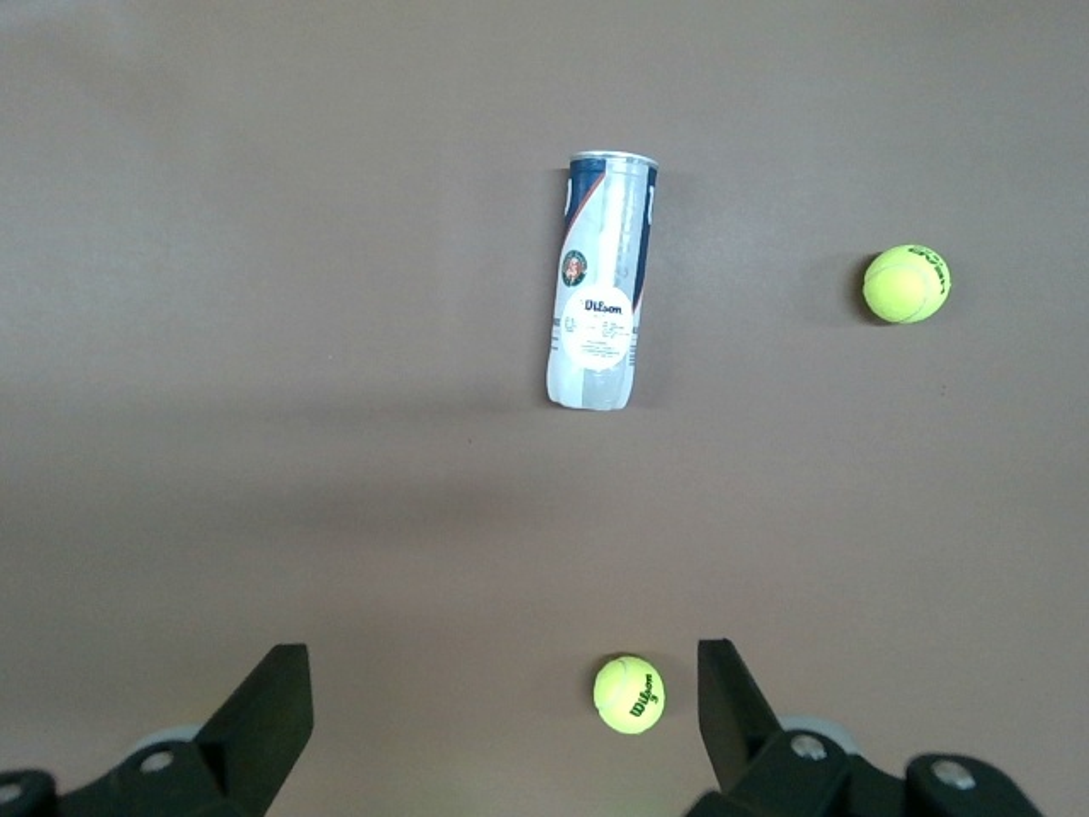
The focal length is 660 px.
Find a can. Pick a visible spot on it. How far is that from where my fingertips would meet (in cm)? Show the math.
Where the fingertips would meet: pixel (505, 651), depth ~ 16.4 cm
Can: pixel (610, 186), depth ~ 52.9 cm
Ahead = object depth - fingertip depth = 52.9 - 16.4 = 36.5 cm
Right of the fingertips ~ 6.0 cm
Down from the fingertips ~ -24.1 cm
Distance = sqrt(ahead**2 + right**2 + down**2) = sqrt(36.5**2 + 6.0**2 + (-24.1)**2) = 44.1 cm
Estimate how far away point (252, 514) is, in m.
0.652
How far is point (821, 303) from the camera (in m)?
0.607
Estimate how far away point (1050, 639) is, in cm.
65.3
